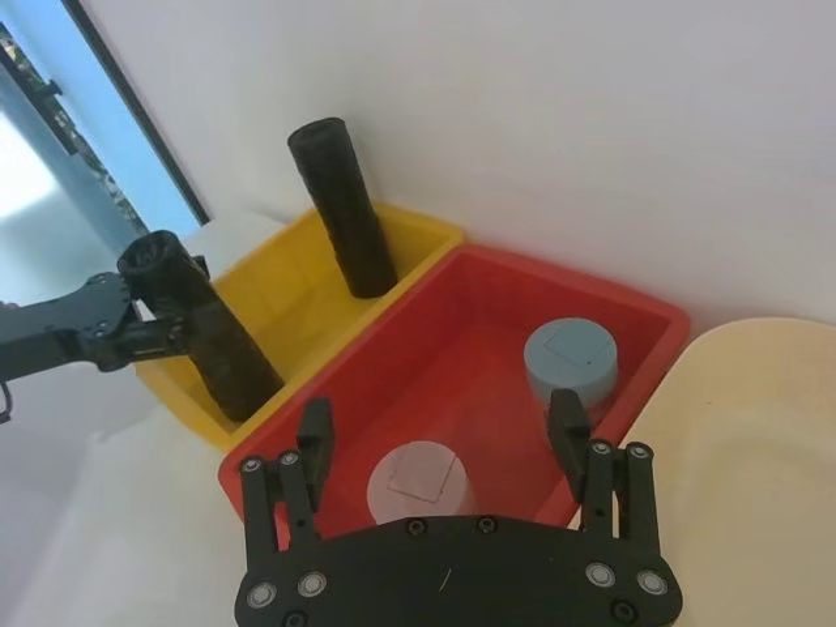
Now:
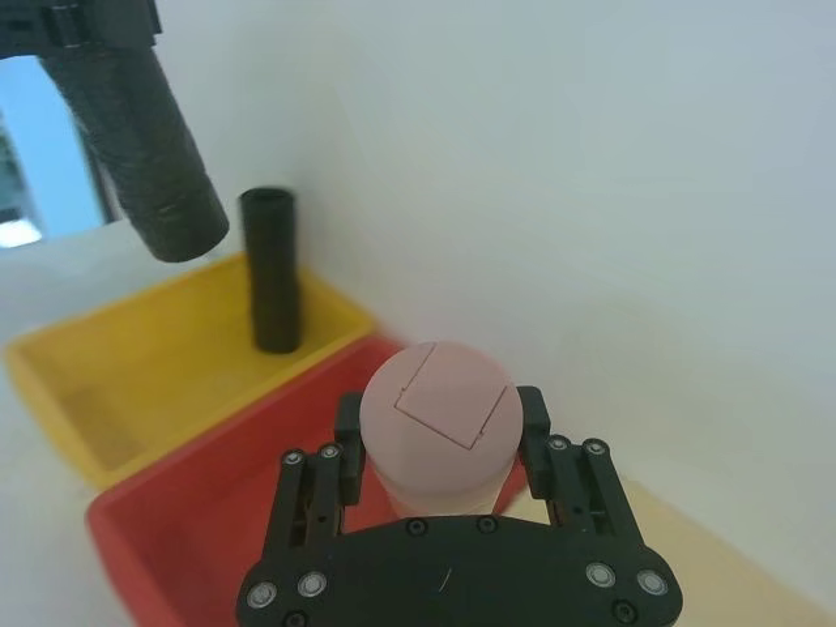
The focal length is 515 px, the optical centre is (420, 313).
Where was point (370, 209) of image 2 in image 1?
[421, 104]
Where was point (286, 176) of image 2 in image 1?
[333, 109]
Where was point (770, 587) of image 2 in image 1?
out of view
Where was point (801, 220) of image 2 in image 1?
out of view
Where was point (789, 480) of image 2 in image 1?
out of view
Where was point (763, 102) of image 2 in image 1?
out of view
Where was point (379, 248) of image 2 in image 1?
[444, 146]
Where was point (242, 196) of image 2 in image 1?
[291, 138]
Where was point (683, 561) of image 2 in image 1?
out of view
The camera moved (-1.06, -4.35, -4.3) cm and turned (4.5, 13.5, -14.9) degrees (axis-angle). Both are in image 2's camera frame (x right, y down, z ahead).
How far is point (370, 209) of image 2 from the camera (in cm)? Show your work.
In image 1: (421, 104)
Lens distortion: small
Corrected for the turn = (421, 104) rotated by (-4.5, -13.5, 14.9) degrees = (349, 138)
Disparity in y = 138 − 209 = -71 px
Pixels from centre = 138 − 313 = -175 px
Depth = (focal length × move down − pixels from centre × move ahead) ÷ disparity = (515 × (-4.35) − (-175) × (-4.3)) ÷ (-71) = (-2240.25 − 752.5) ÷ (-71) = -2992.75 ÷ (-71) = 42.2 cm
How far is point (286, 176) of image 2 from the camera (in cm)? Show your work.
In image 1: (333, 109)
Lens distortion: small
Corrected for the turn = (333, 109) rotated by (-4.5, -13.5, 14.9) degrees = (260, 112)
Disparity in y = 112 − 176 = -64 px
Pixels from centre = 112 − 313 = -201 px
Depth = (focal length × move down − pixels from centre × move ahead) ÷ disparity = (515 × (-4.35) − (-201) × (-4.3)) ÷ (-64) = (-2240.25 − 864.3) ÷ (-64) = -3104.55 ÷ (-64) = 48.5 cm
